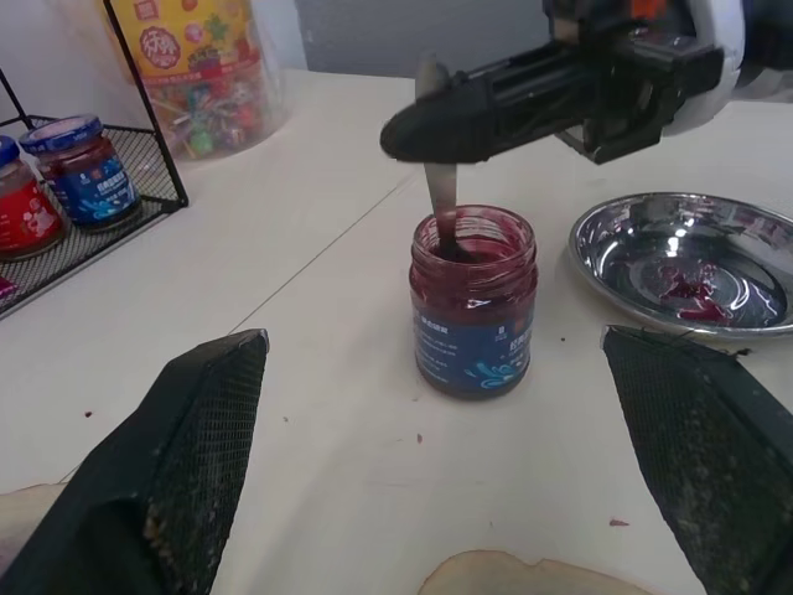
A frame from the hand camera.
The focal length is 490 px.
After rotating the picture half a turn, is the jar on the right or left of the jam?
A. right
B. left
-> B
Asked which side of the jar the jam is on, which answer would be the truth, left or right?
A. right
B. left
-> B
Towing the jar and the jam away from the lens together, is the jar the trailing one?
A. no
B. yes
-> B
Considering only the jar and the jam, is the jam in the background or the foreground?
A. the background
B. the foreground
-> A
